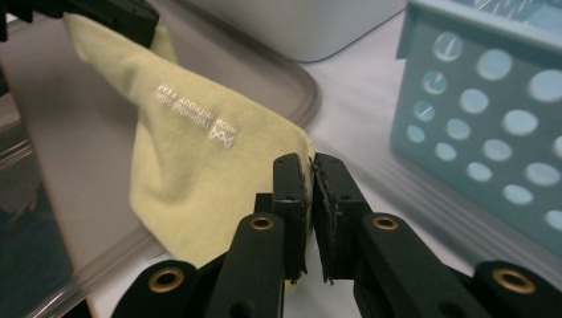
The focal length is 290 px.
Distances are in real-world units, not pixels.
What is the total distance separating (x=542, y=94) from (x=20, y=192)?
0.809 feet

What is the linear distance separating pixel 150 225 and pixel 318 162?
81 millimetres

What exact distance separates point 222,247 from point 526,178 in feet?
0.378

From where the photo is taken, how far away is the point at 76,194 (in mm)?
162

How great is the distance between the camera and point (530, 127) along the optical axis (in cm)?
9.1

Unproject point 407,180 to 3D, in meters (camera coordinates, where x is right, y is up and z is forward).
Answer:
(0.064, -0.011, 0.144)

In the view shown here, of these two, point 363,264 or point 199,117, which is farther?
point 199,117

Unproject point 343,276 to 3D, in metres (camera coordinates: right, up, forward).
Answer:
(0.017, -0.031, 0.075)

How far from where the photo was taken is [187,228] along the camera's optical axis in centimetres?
11.9

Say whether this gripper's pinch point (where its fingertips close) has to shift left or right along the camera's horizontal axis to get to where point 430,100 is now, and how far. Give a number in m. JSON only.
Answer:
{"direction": "right", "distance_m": 0.051}

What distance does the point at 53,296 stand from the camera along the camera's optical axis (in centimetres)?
12.9

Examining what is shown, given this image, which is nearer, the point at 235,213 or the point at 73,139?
the point at 235,213

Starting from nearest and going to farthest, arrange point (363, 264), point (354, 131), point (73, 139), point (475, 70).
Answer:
1. point (363, 264)
2. point (475, 70)
3. point (354, 131)
4. point (73, 139)

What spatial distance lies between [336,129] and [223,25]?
14.6 cm

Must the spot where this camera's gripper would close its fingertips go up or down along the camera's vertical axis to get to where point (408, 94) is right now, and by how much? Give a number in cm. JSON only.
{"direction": "up", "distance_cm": 3.4}

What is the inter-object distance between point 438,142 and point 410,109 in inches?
0.74

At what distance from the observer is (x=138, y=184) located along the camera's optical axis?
135 millimetres

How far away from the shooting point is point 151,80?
0.121 meters

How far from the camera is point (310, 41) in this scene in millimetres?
189

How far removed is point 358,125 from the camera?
0.553 ft

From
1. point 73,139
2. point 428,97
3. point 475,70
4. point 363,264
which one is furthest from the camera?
point 73,139

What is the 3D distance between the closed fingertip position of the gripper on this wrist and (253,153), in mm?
24

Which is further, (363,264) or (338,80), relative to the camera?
(338,80)

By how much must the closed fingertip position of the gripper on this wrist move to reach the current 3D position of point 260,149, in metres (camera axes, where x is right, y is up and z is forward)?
(-0.017, 0.011, 0.009)

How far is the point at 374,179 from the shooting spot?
147mm

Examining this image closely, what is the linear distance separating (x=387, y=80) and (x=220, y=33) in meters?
0.143

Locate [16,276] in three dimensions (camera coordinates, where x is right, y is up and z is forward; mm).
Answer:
(-126, -56, 137)
